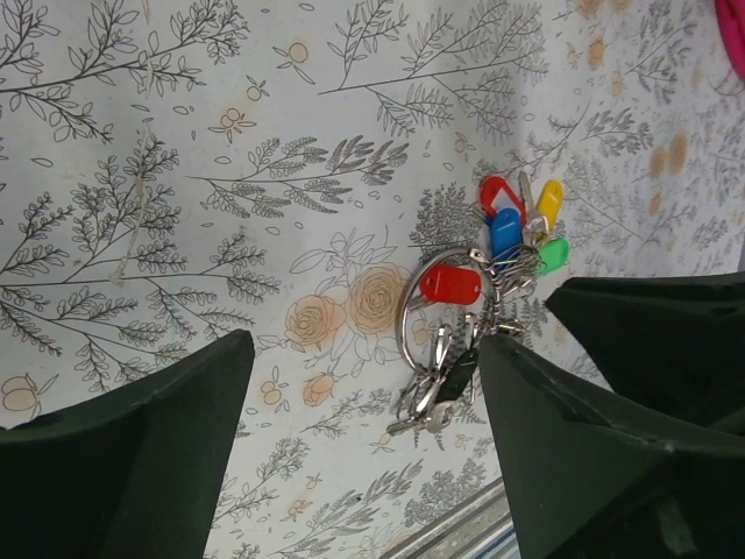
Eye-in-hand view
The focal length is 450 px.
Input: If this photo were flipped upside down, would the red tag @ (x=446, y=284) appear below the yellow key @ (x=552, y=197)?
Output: no
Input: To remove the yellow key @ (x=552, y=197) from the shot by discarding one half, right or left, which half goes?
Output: right
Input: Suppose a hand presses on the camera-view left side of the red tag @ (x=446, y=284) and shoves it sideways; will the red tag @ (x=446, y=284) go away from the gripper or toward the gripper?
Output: away from the gripper
